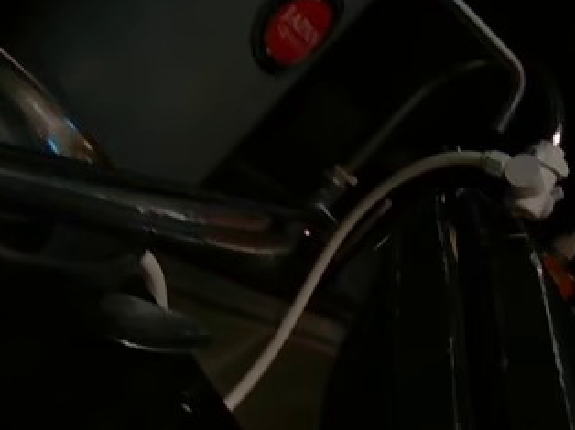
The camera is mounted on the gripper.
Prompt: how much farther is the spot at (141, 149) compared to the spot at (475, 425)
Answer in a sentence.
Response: Depth difference is 26.5 cm.

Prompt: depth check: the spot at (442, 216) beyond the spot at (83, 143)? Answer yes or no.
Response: No

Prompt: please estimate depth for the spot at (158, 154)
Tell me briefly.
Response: Looks like 34.0 cm.

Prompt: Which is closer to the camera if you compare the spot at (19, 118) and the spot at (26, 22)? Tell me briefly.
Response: Should be the spot at (19, 118).

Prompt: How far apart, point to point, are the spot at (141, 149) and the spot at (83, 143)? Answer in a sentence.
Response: I get 4.0 cm.

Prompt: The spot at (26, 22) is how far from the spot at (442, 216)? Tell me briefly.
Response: Roughly 28.1 cm in a straight line.

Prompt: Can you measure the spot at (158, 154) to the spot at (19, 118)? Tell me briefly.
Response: roughly 7.0 cm

